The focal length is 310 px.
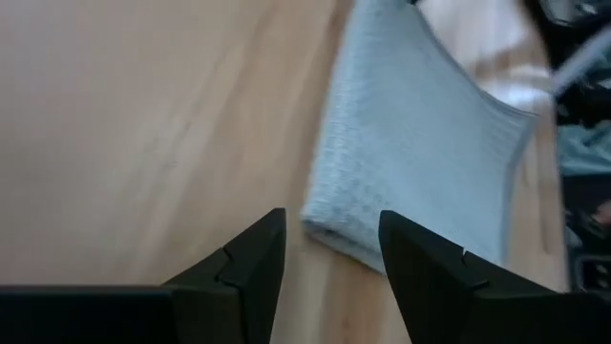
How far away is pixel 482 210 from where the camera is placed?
9.50 inches

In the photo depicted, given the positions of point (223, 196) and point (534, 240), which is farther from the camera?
point (534, 240)

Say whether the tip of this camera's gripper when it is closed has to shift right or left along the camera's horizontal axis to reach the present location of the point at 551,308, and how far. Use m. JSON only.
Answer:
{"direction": "right", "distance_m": 0.022}

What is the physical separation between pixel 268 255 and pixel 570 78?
27.81 inches

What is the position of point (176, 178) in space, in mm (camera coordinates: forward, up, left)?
(102, -1, 43)

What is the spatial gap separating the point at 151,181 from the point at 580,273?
0.505 metres

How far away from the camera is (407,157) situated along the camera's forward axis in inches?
7.30

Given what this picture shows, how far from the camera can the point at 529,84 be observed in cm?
44.9

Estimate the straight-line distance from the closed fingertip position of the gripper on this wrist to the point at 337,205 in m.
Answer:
0.024

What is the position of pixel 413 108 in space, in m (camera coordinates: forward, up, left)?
(0.200, 0.043, -0.069)

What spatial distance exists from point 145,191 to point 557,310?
100 millimetres

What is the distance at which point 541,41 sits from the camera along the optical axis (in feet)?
1.898

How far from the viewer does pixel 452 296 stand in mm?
64

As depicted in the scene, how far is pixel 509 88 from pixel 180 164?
0.417 m

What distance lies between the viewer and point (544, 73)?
53.8 centimetres

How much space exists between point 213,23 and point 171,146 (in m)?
0.055

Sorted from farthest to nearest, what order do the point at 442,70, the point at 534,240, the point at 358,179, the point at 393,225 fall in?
the point at 534,240
the point at 442,70
the point at 358,179
the point at 393,225

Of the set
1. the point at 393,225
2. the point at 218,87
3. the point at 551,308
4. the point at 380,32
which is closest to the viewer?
the point at 551,308

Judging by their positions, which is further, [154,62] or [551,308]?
[154,62]

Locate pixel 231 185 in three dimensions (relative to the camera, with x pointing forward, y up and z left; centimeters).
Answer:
(11.4, -0.4, 2.8)

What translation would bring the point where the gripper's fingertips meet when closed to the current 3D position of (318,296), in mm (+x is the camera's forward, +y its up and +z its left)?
(20, -32, 6)

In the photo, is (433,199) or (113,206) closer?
(113,206)

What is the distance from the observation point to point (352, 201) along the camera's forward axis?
14.2 cm

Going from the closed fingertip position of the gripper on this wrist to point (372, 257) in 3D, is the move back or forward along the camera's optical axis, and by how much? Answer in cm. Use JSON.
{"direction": "forward", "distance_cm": 4.1}

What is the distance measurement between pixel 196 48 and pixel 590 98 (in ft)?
2.843

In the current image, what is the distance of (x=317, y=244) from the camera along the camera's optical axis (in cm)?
13.5

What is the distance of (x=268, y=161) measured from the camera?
127mm
